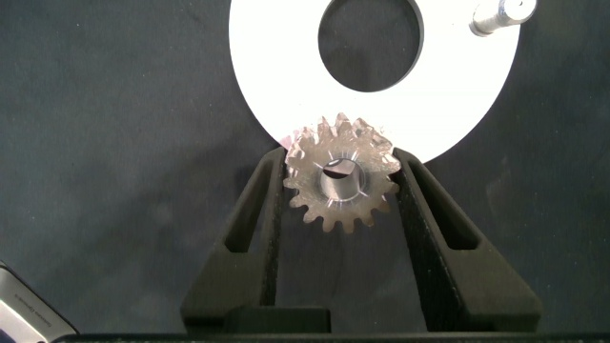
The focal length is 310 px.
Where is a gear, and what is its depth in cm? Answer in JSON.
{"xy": [340, 181], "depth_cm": 11.3}
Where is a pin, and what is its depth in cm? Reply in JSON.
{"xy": [496, 15], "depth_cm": 12.2}
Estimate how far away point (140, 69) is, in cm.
16.4
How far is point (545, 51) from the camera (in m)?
0.148
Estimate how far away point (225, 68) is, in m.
0.161
